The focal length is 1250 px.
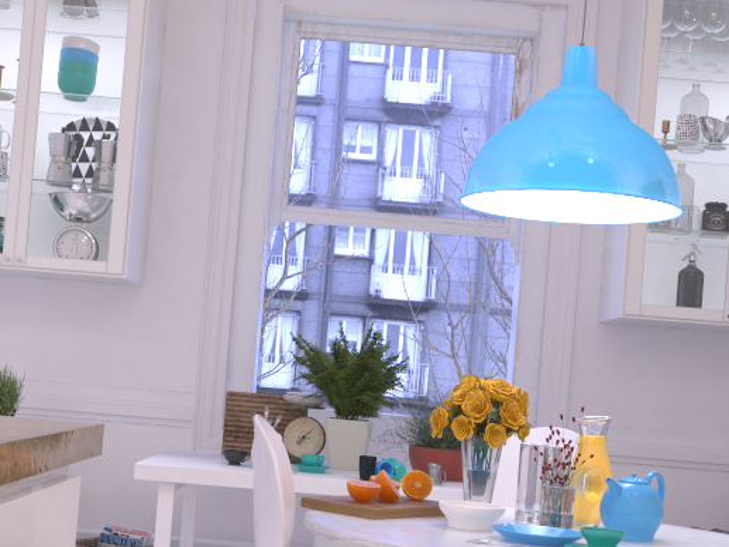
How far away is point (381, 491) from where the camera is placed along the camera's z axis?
291 centimetres

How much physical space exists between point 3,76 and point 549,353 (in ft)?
7.58

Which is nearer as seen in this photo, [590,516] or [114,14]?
[590,516]

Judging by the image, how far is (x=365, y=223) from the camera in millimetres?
5082

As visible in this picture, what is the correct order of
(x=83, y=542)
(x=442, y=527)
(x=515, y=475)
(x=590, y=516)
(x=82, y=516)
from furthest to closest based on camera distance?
(x=82, y=516), (x=83, y=542), (x=515, y=475), (x=590, y=516), (x=442, y=527)

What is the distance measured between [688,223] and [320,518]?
7.78ft

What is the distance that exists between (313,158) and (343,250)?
3199 mm

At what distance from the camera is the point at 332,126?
5.13m

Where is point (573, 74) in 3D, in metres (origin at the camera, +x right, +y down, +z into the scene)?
(0.52, -0.50, 3.19)

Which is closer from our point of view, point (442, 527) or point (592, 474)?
point (442, 527)

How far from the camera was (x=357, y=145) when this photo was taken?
5126 mm

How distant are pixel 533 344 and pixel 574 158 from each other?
208 cm

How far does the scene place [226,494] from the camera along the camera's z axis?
191 inches

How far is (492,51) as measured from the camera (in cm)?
515

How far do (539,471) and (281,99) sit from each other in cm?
254

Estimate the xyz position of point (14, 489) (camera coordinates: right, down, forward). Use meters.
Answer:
(-0.40, 0.25, 1.40)

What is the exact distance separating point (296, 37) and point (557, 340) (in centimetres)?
162

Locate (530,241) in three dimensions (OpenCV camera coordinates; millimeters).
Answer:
(657, -123, 4986)

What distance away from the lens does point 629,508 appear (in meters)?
2.73

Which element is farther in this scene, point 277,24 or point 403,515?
point 277,24

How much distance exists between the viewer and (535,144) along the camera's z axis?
3.00 m

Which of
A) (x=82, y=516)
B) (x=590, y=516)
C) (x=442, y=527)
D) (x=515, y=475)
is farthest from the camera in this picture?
(x=82, y=516)

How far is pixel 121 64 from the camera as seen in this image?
459 cm
